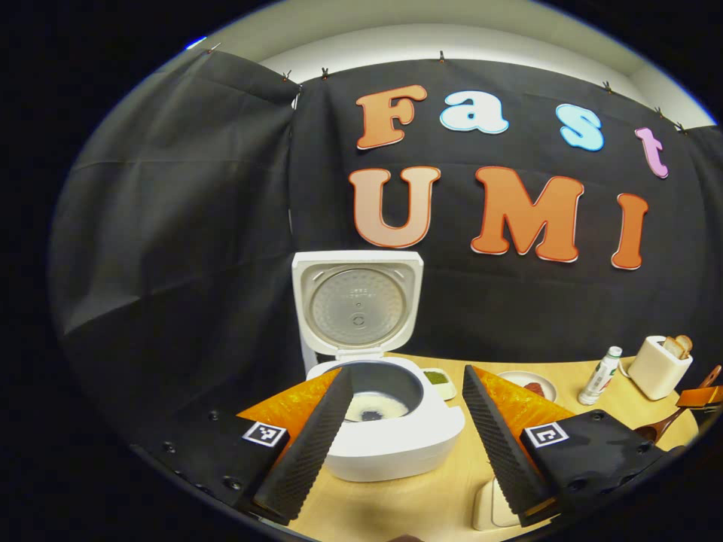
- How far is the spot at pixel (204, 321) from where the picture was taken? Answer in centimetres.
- 60.3 centimetres
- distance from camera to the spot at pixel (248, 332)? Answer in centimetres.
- 78.2 centimetres
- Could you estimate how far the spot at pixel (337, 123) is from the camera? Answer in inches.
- 31.9 inches
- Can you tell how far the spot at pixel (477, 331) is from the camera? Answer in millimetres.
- 709 millimetres
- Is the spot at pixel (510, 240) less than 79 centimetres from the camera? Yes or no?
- Yes
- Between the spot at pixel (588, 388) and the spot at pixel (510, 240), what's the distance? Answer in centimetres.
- 54.2 centimetres
